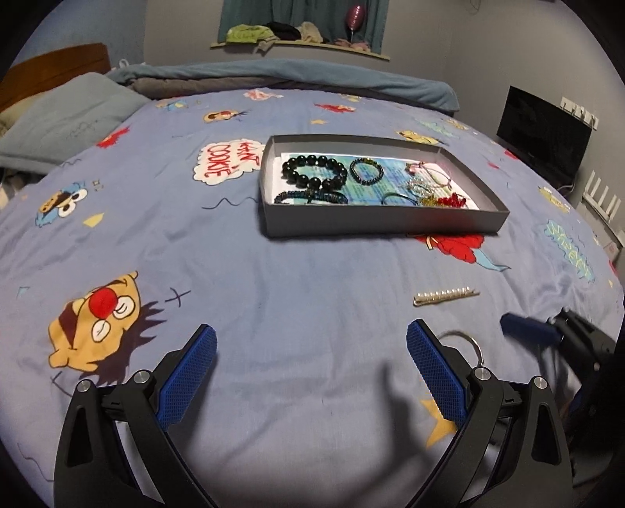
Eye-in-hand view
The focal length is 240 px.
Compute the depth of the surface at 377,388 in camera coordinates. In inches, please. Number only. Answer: 5
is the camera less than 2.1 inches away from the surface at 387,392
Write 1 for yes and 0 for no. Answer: 0
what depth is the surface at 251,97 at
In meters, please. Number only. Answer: 0.66
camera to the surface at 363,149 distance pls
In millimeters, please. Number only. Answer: 346
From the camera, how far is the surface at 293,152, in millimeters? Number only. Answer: 336
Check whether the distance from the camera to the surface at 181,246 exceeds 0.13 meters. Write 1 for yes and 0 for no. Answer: 1
